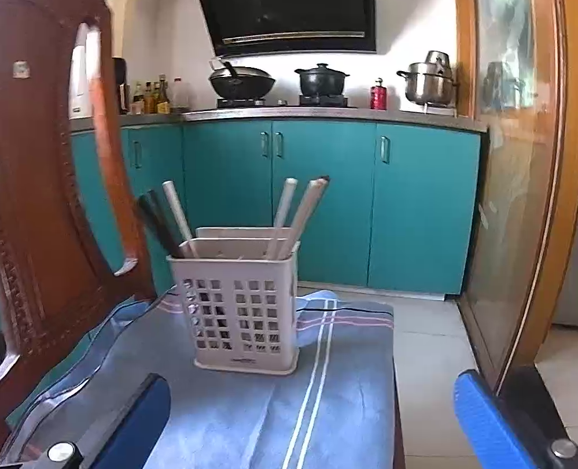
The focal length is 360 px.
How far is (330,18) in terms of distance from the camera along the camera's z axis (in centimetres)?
154.3

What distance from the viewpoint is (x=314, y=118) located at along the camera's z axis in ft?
4.44

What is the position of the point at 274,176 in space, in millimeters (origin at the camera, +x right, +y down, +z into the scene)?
(-61, -242, 1460)

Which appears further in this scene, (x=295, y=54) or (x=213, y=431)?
(x=295, y=54)

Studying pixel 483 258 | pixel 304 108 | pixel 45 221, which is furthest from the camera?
pixel 304 108

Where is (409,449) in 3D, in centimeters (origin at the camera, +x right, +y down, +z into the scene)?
(30.1, 53.6, 74.1)

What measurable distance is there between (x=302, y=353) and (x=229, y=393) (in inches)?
4.37

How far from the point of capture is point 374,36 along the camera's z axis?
157.2 cm

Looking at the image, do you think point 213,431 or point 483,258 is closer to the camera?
point 213,431

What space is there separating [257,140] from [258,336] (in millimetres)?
1150

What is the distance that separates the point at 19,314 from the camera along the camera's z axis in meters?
0.30

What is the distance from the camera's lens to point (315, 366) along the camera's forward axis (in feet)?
1.35

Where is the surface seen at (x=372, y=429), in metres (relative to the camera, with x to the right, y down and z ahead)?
(0.079, 0.188, 0.301)

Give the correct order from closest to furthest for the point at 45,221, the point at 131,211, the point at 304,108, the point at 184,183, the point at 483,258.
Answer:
1. the point at 45,221
2. the point at 131,211
3. the point at 483,258
4. the point at 304,108
5. the point at 184,183

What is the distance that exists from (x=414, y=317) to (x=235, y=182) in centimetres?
93.3

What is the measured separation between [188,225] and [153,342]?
3.925 ft

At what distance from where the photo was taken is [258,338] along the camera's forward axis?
0.40 m

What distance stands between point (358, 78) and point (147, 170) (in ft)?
3.71

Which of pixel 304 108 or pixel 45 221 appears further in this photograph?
pixel 304 108

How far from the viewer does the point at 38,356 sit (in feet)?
1.01

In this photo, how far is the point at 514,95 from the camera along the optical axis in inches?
36.86

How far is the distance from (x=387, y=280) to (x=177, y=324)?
1142 mm

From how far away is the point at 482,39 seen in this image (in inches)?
49.38
